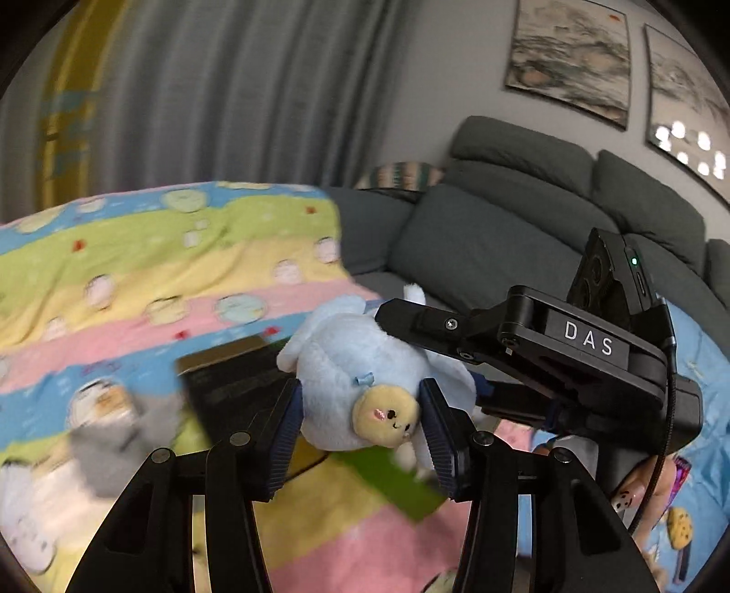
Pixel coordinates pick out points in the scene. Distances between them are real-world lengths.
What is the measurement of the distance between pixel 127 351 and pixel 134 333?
0.147ft

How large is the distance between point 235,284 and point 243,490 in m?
0.554

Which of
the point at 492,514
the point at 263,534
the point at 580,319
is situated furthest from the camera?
the point at 263,534

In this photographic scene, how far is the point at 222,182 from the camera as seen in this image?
0.596 metres

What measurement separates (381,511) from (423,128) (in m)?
1.446

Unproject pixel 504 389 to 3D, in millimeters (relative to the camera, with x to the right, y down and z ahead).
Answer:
(89, 48, 154)

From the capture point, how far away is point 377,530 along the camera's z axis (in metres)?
0.222

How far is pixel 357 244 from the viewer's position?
0.814 meters

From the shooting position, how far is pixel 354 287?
0.698 meters

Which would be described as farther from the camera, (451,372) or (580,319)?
(451,372)

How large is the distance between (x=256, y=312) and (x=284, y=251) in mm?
196

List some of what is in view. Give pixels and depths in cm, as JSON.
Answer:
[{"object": "pale blue plush toy", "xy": [361, 379], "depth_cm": 11.1}, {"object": "striped blanket", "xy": [149, 255], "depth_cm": 42.9}]

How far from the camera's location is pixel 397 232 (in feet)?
3.137

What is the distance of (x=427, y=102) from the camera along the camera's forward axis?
1072 millimetres

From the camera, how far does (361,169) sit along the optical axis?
1.284 m

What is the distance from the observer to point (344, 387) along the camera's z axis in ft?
0.374

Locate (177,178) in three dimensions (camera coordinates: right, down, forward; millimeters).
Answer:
(-620, -448, 717)

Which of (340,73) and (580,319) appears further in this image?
(340,73)
